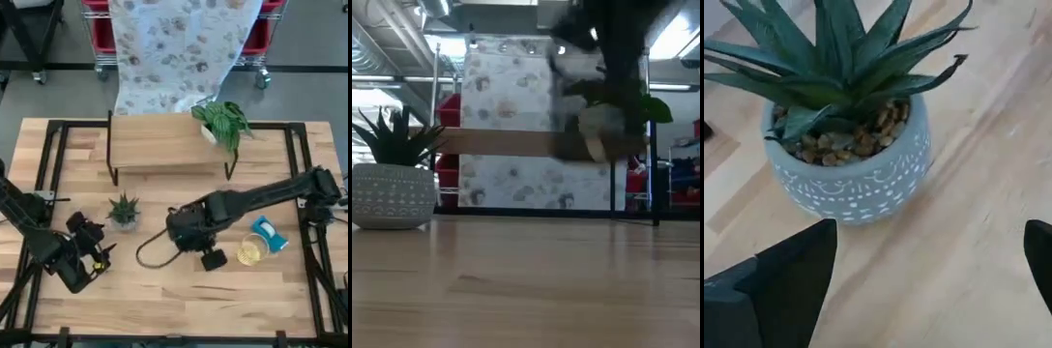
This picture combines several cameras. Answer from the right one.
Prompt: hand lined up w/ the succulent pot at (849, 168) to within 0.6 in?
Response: no

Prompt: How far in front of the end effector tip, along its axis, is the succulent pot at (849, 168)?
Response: 44 mm

